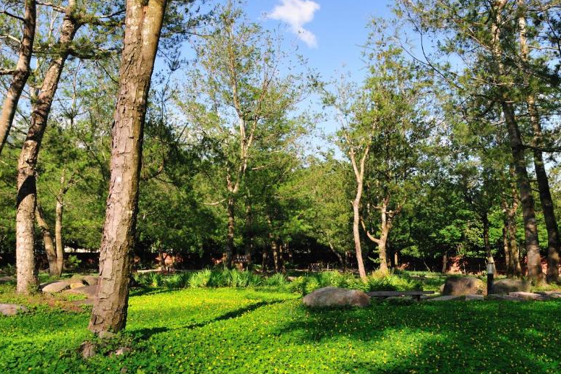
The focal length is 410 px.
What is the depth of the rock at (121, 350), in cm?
617.6
